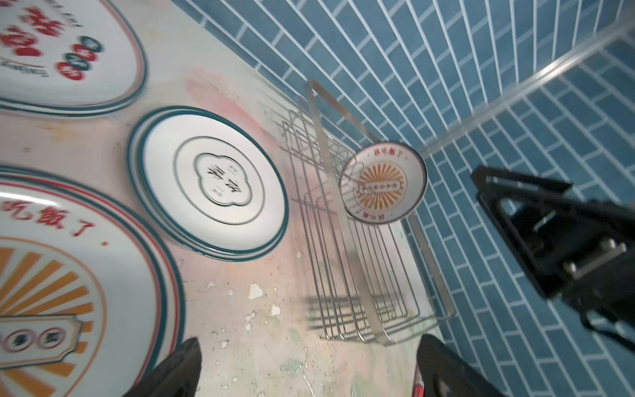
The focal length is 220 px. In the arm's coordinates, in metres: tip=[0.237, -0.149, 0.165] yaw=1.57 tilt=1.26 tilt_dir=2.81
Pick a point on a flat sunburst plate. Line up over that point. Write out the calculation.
Flat sunburst plate: pixel (68, 275)
Where the gripper would land: (168, 374)
Gap right in the picture ≈ -0.089 m
Gap up in the picture ≈ 0.052 m
Picture right, in the arm's axes = (cos(yaw), sin(yaw)) = (cos(1.57), sin(1.57)) = (0.001, 1.000)
Picture up, in the arm's axes = (-sin(yaw), cos(yaw)) = (-1.000, 0.001)
Move = gap right * picture right + gap up * picture up = -0.089 * (0.001, 1.000) + 0.052 * (-1.000, 0.001) = (-0.052, -0.089) m
Goal = tip + move = (0.237, -0.149) + (-0.052, -0.089) = (0.185, -0.238) m
Length of the move = sqrt((-0.052)^2 + (-0.089)^2) = 0.103 m
Lined up already (within 0.02 m)? 0.103 >= 0.02, so no
